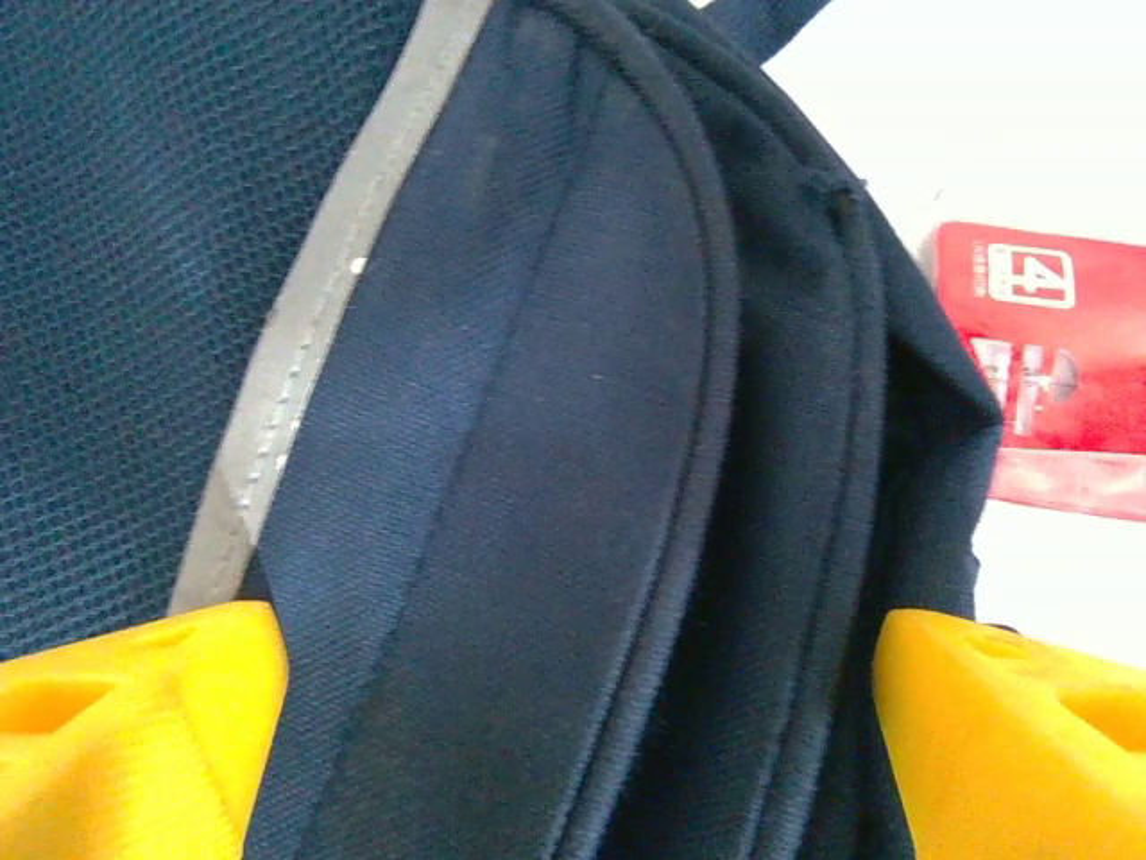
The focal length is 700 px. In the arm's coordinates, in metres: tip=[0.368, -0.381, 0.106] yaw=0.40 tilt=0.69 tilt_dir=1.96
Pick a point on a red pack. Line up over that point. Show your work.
Red pack: at (1055, 369)
Where the gripper would land: (577, 645)
Error right in the picture ≈ 0.131 m
Error up in the picture ≈ 0.062 m
Picture right, in the arm's axes = (cos(yaw), sin(yaw)) = (cos(0.40), sin(0.40)) = (0.921, 0.389)
Picture up, in the arm's axes = (-sin(yaw), cos(yaw)) = (-0.389, 0.921)
Move = error right × picture right + error up × picture up = 0.131 × (0.921, 0.389) + 0.062 × (-0.389, 0.921) = (0.097, 0.108) m
Target = tip + move = (0.368, -0.381) + (0.097, 0.108) = (0.465, -0.273) m
Length of the move = √(0.097² + 0.108²) = 0.145 m
Lined up already (within 0.02 m)? 0.145 ≥ 0.02, so no
